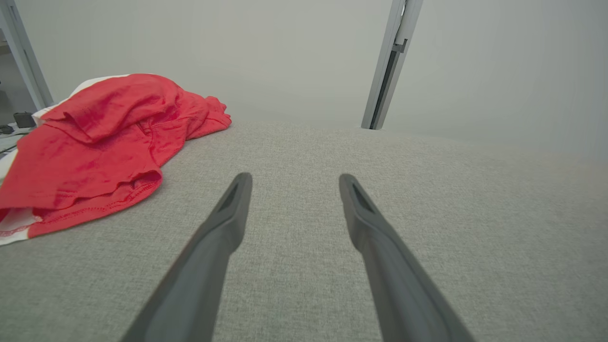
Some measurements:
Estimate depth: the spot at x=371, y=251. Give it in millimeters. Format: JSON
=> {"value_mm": 71}
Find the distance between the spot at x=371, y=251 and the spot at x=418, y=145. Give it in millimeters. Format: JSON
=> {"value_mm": 364}
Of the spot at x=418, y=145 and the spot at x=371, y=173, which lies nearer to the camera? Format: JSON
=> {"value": "spot at x=371, y=173"}
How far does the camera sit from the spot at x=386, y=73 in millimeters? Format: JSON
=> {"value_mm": 673}
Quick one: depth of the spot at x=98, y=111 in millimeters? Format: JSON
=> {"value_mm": 266}
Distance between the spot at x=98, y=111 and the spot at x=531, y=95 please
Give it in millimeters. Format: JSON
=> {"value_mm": 1015}
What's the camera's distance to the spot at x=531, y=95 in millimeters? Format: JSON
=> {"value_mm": 663}
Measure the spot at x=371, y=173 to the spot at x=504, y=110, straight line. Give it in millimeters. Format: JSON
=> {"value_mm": 691}
